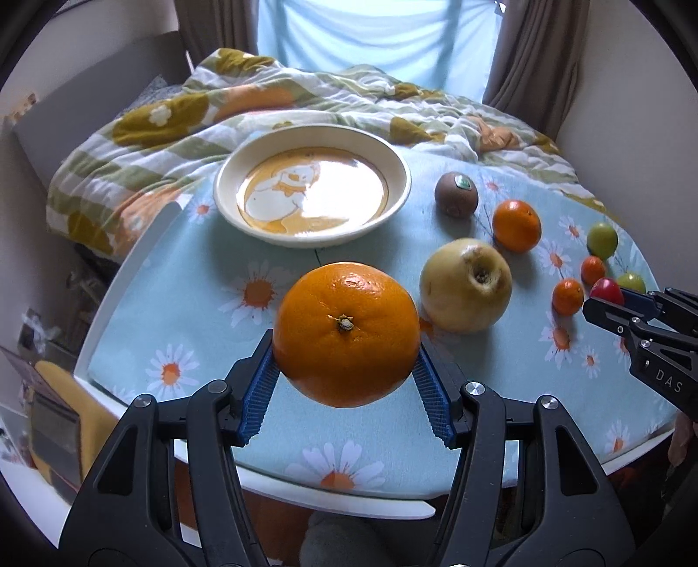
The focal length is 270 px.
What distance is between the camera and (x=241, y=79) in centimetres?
75.8

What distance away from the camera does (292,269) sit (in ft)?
0.742

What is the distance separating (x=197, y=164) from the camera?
611 mm

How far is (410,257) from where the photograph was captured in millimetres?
240

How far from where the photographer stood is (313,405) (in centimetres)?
16.3

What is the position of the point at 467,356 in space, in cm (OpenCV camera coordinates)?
(9.4, 7.1, 18.8)

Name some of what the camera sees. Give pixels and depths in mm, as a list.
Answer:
- daisy-print desk [209, 314]: 196 mm

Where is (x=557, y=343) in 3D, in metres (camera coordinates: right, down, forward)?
(0.201, 0.073, 0.192)

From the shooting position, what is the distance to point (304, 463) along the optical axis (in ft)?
0.450

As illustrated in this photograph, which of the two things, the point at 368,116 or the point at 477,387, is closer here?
the point at 477,387

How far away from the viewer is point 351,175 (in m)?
0.293

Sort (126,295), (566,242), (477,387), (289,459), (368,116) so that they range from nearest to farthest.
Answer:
(477,387), (289,459), (126,295), (566,242), (368,116)

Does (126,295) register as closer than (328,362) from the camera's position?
No

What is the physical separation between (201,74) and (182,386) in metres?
1.118

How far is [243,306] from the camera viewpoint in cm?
20.4

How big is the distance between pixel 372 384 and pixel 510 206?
23.9 centimetres

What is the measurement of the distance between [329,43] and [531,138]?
1.137m

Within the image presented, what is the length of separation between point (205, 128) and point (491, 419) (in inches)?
36.19
